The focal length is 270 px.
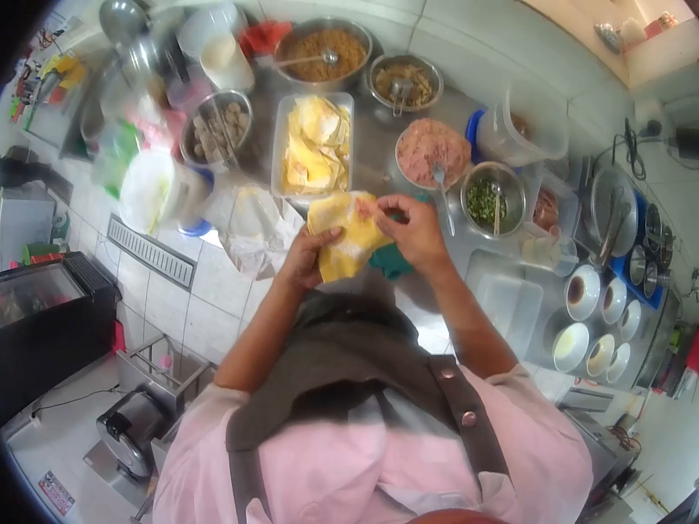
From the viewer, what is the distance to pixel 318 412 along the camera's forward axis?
209 millimetres

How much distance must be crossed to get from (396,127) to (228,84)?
42.4cm

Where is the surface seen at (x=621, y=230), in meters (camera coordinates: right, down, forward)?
(0.659, -0.082, 0.396)

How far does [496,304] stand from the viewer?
58.6cm

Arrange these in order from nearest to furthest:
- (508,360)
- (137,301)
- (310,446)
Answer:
(310,446), (508,360), (137,301)

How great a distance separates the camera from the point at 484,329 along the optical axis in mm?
355

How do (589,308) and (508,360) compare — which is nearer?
(508,360)

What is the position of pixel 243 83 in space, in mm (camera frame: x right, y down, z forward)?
(-261, -414, 492)

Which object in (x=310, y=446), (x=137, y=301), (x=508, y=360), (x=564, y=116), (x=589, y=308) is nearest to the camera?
(x=310, y=446)

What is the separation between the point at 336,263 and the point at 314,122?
335mm

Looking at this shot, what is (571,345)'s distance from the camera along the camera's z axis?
566mm

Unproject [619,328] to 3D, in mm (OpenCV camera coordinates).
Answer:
(934, 236, 551)

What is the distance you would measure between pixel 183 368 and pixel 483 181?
91.72 inches

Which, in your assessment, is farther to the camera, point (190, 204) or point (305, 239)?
point (190, 204)

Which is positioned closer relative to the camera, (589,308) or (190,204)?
(190,204)

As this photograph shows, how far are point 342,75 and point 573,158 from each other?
635 millimetres

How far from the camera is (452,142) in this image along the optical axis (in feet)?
1.493

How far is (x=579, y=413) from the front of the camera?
5.191ft

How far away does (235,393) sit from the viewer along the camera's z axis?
1.037ft

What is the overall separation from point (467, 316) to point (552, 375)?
6.182ft

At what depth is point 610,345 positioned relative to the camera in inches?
22.18

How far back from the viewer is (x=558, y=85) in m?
0.377

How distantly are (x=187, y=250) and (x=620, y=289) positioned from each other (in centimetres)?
228.1
